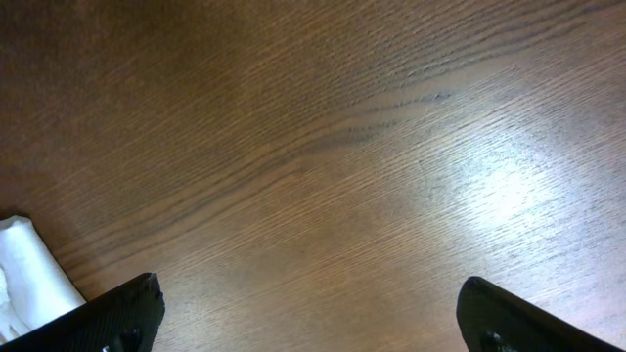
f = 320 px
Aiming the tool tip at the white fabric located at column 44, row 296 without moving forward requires 20.4cm left and 11.4cm down.
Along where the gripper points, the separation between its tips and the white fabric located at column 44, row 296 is 10.7cm.
